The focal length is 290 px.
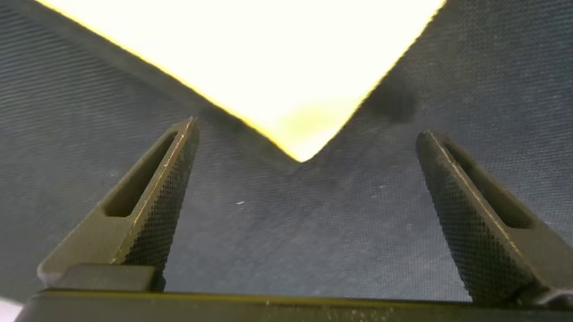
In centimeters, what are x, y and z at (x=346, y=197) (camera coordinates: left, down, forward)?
(-3.5, 2.0, 15.4)

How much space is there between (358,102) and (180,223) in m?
0.12

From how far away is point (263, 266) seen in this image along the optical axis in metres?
0.19

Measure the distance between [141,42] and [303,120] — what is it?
0.08m

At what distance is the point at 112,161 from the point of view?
0.519 feet

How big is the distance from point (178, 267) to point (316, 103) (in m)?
0.14

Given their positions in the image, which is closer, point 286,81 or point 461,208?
point 461,208

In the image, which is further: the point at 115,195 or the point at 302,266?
the point at 302,266

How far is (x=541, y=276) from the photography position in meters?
0.06

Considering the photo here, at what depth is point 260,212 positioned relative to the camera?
0.542ft

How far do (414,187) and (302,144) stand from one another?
63 millimetres

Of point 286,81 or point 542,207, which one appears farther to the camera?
point 542,207

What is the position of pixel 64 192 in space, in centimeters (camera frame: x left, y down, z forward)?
(13.0, 2.0, 17.2)

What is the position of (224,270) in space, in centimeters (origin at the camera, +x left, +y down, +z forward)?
(3.7, 7.3, 19.1)

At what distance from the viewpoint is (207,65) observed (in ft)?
0.41

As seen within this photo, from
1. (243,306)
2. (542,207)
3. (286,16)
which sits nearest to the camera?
(243,306)

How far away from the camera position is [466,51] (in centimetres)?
11.6

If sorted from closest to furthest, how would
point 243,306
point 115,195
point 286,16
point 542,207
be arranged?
point 243,306
point 115,195
point 286,16
point 542,207

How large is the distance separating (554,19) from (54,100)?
0.22 meters

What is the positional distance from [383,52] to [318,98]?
0.03 meters

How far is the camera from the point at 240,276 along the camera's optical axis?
192mm

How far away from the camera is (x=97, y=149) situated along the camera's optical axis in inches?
6.13

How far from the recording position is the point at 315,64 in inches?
4.70
